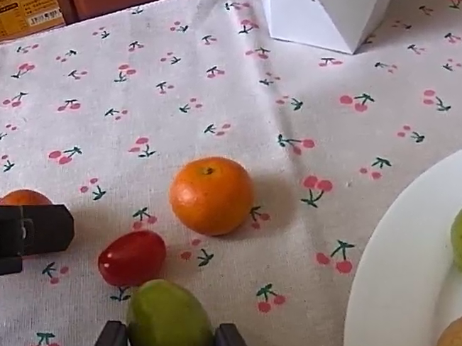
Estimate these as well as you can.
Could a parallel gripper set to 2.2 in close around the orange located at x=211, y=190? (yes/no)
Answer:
Yes.
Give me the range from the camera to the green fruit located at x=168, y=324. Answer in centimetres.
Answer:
About 14.1 cm.
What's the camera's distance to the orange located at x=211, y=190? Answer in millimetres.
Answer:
About 203 mm.
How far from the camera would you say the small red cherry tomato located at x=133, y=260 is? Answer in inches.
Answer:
About 7.9 in.
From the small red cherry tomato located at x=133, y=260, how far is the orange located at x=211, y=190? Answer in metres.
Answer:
About 0.040 m.
